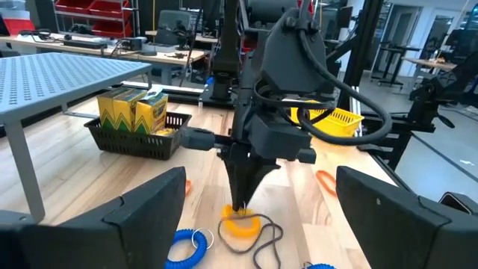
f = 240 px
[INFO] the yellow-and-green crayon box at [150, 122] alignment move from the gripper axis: 161 millimeters left / 59 millimeters down
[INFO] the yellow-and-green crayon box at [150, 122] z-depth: 401 millimeters
